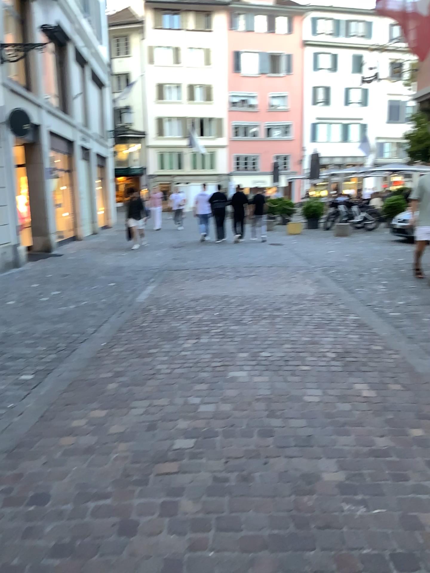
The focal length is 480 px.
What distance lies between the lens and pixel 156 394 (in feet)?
10.4

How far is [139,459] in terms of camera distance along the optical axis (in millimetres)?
2367

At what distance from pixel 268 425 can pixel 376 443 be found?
57 cm

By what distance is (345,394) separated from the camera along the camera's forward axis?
10.1 ft

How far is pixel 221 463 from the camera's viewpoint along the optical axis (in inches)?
90.5

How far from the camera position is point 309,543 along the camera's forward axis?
1735 millimetres

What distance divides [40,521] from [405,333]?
3520mm

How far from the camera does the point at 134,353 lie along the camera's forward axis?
4043 millimetres

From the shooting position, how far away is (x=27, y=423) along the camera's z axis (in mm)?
2881

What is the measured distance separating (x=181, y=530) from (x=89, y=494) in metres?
0.49

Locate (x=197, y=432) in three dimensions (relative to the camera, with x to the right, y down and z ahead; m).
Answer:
(-0.09, 0.83, 2.62)

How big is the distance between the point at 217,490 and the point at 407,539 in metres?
0.77

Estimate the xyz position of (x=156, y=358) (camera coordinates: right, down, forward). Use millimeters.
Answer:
(-467, 636, 3891)

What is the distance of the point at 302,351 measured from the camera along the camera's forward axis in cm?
392

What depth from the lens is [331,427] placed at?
2.62 metres

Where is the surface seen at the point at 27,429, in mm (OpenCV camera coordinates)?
(-1095, 876, 2793)

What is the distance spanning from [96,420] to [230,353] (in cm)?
139
